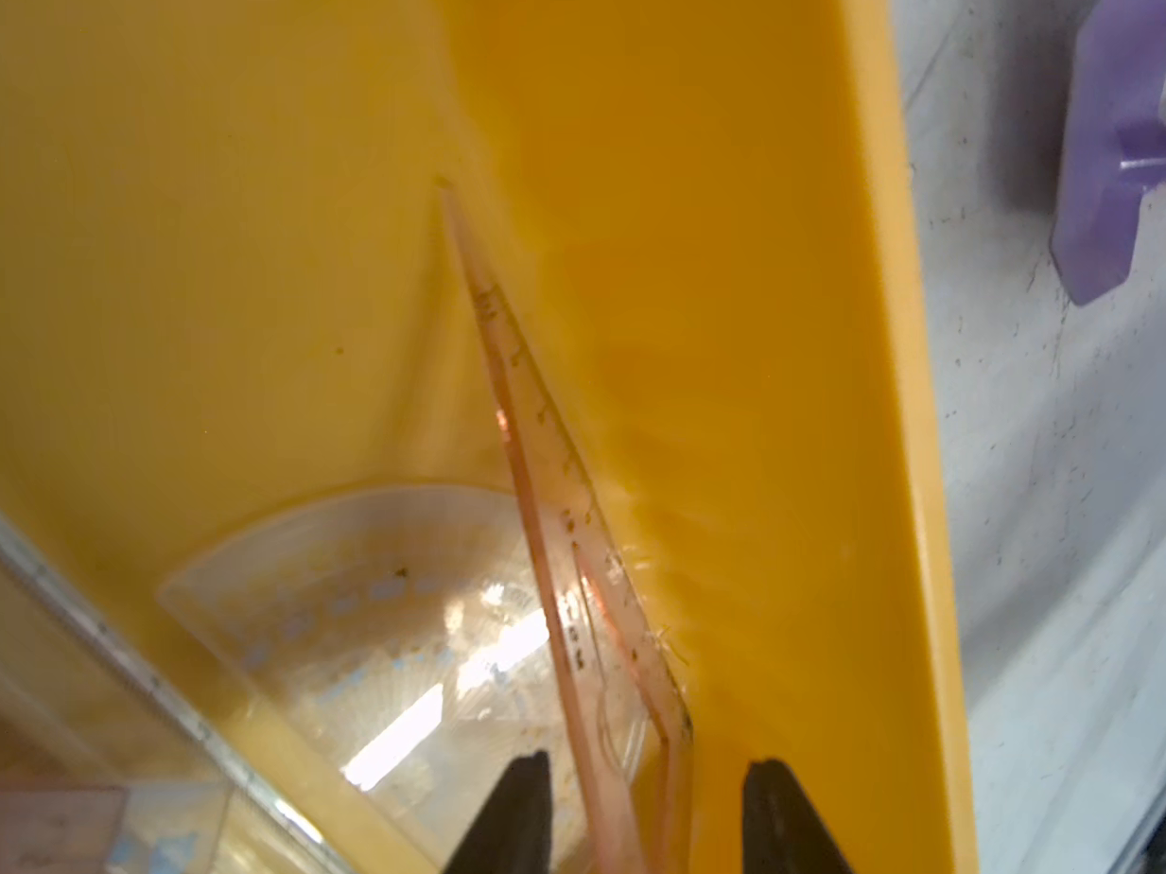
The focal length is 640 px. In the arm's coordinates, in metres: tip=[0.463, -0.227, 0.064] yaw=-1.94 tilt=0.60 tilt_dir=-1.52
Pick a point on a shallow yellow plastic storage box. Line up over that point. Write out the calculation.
Shallow yellow plastic storage box: at (894, 367)
Where the gripper would land: (568, 681)
Gap right in the image ≈ 0.011 m
Gap up in the image ≈ 0.062 m
Image right, in the arm's axes = (cos(yaw), sin(yaw)) = (cos(-1.94), sin(-1.94)) = (-0.361, -0.933)
Image up, in the arm's axes = (-sin(yaw), cos(yaw)) = (0.933, -0.361)
Move = gap right × image right + gap up × image up = 0.011 × (-0.361, -0.933) + 0.062 × (0.933, -0.361) = (0.054, -0.033) m
Target = tip + move = (0.463, -0.227) + (0.054, -0.033) = (0.517, -0.260) m
Length of the move = √(0.054² + (-0.033)²) = 0.063 m
Lined up before moving (within 0.02 m)? 0.063 ≥ 0.02, so no
